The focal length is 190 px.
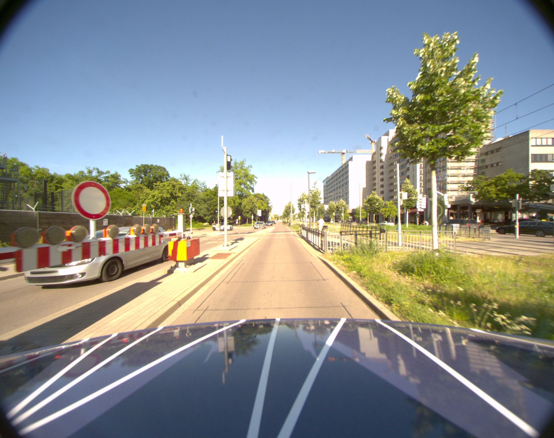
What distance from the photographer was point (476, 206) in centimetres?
4055

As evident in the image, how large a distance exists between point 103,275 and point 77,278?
18.9 inches

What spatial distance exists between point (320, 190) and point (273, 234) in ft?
28.1

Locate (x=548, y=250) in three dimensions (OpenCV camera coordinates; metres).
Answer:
(13.66, 1.46, 9.84)

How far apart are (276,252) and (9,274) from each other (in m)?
8.41

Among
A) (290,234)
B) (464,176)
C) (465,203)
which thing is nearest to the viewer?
(290,234)

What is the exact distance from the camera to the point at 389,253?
7.90 m

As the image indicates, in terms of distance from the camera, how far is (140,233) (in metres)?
6.76

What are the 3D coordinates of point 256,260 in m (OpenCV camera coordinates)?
(-0.91, 1.63, 8.08)

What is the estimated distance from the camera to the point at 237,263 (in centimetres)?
762

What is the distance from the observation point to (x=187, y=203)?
4657 centimetres

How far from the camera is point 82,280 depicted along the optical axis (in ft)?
15.5

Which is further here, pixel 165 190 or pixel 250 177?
pixel 250 177

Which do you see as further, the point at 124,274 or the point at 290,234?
the point at 290,234

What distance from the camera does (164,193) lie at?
30.9 meters

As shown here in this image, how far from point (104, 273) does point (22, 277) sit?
11.3 feet

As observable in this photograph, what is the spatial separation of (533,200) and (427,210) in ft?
52.4

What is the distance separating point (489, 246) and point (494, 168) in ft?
195

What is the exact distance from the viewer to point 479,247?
36.2 ft

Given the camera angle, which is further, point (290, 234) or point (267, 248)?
point (290, 234)

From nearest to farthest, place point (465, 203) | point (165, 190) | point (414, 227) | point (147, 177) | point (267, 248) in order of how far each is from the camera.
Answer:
point (267, 248) < point (414, 227) < point (165, 190) < point (465, 203) < point (147, 177)

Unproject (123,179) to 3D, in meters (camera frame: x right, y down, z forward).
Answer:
(-31.91, -8.57, 40.16)

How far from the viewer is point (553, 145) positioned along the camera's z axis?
42.9 metres
